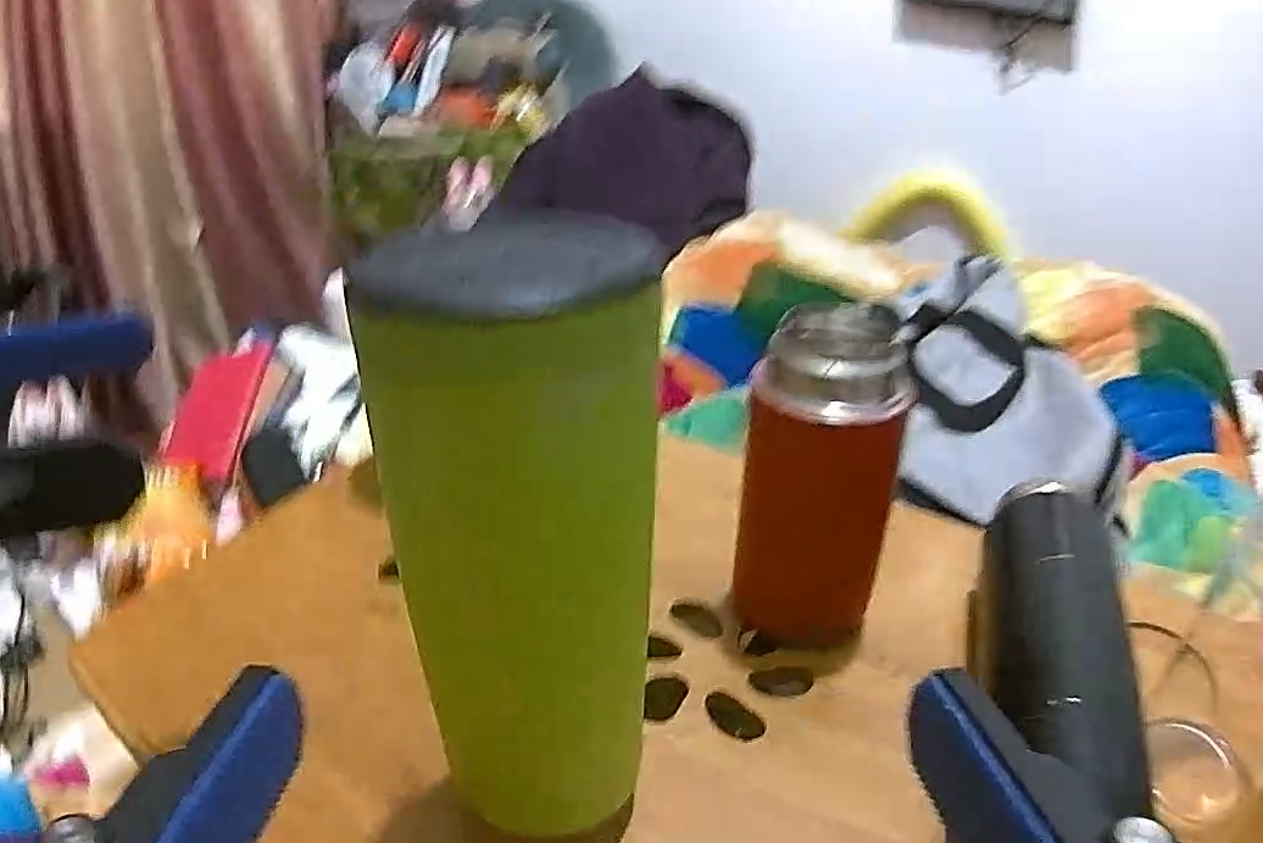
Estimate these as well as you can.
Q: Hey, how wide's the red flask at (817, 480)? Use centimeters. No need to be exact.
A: 6cm.
